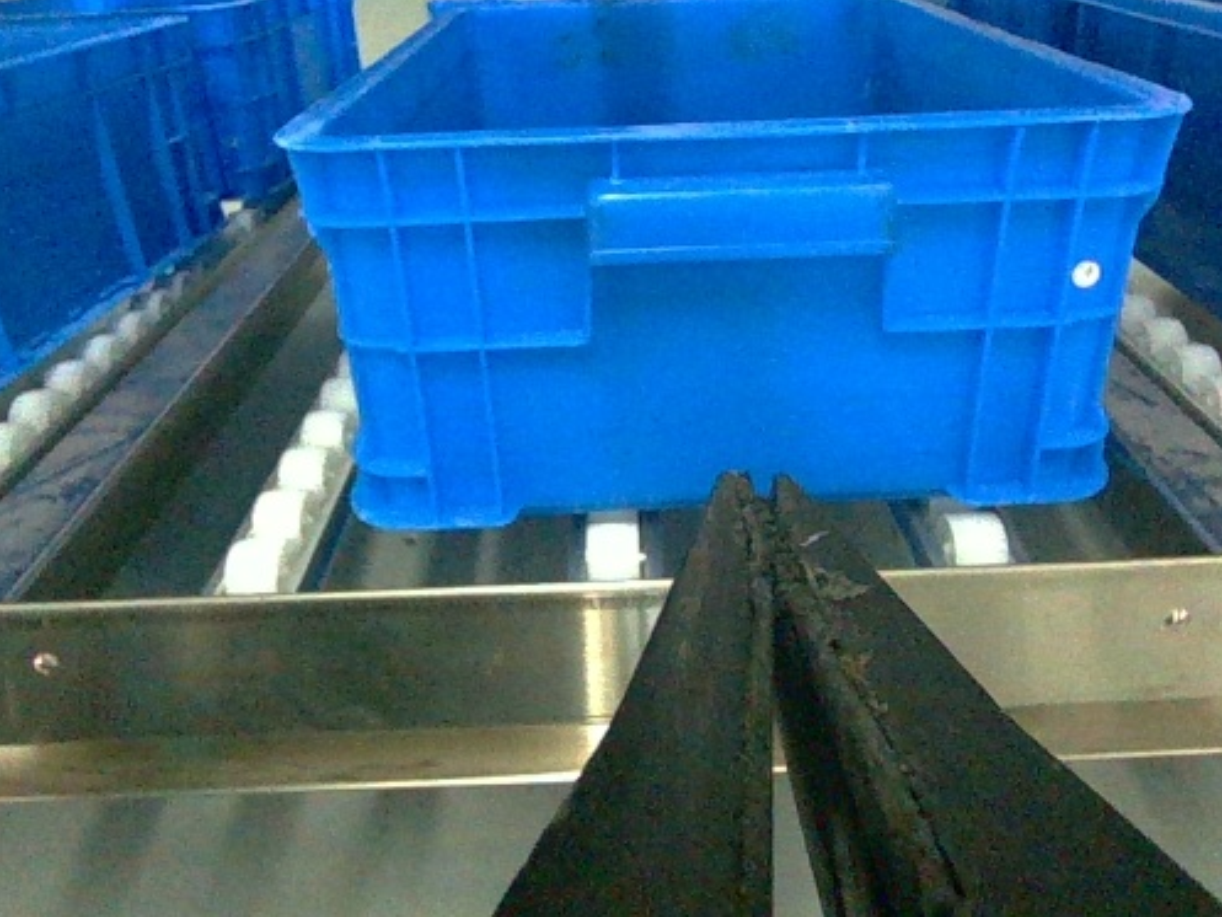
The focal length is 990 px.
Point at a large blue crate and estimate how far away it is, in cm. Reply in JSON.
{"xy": [652, 242], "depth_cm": 32.9}
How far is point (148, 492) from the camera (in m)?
0.449
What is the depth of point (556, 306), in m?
0.355
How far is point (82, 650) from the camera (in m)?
0.344
